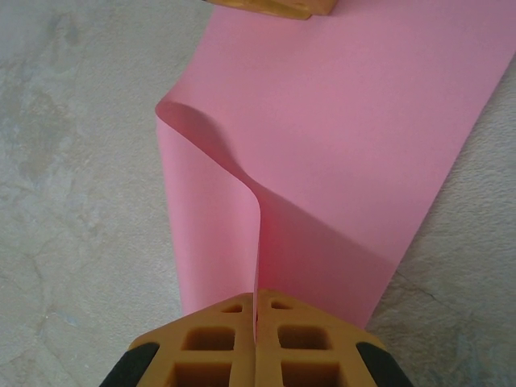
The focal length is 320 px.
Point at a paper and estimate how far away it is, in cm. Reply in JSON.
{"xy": [355, 137], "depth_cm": 9.0}
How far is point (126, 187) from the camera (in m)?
0.131
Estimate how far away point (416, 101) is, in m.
0.085
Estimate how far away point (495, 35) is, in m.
0.079
